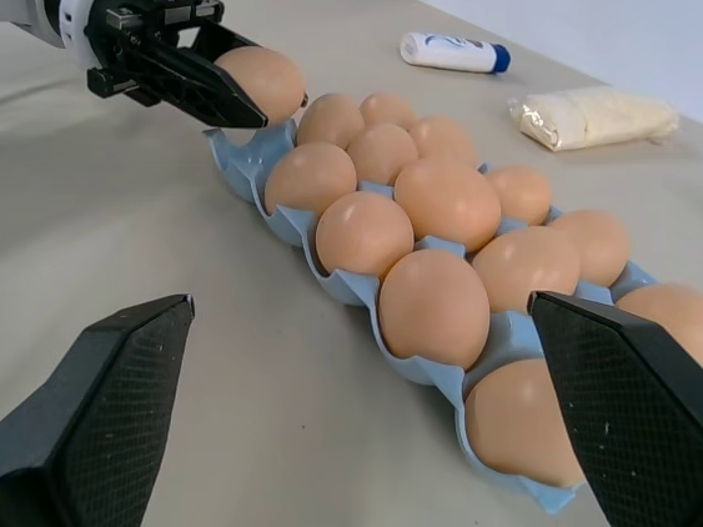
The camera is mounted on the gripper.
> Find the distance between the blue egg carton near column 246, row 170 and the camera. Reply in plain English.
I'd say 10 inches.
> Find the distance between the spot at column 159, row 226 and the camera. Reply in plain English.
I'd say 10 inches.
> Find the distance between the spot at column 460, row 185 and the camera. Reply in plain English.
I'd say 9 inches.
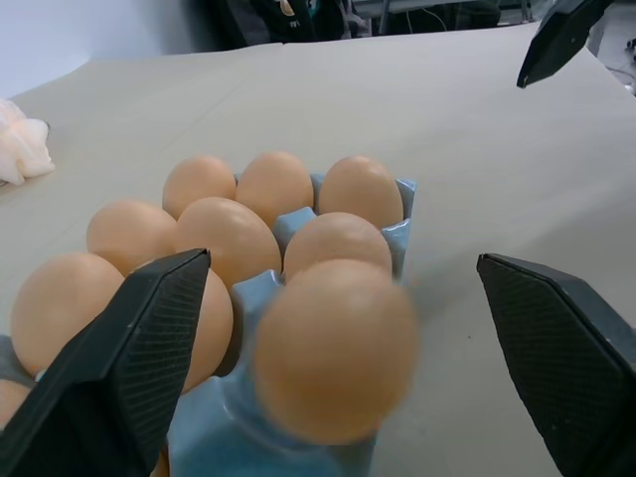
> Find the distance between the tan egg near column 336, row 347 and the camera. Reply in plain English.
I'd say 4 inches.
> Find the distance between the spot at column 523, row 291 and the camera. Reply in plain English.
I'd say 3 inches.
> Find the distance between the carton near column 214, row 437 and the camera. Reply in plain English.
I'd say 4 inches.
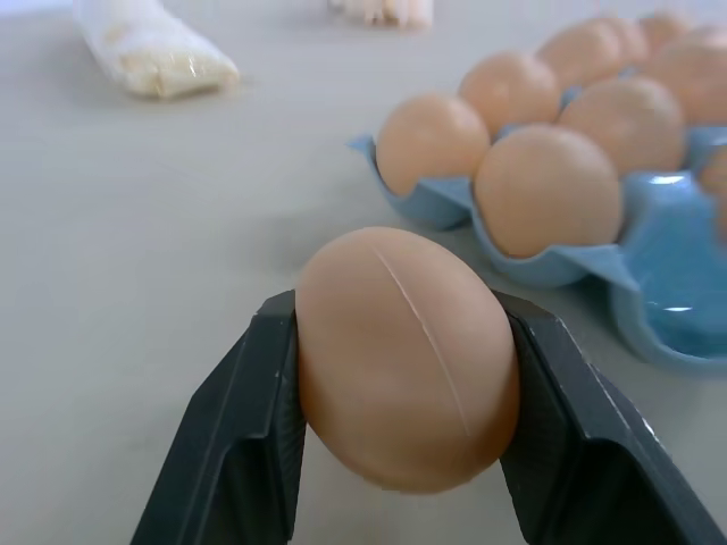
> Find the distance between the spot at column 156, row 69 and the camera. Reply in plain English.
I'd say 10 inches.
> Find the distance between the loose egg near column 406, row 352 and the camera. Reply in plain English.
I'd say 3 inches.
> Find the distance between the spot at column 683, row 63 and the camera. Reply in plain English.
I'd say 6 inches.
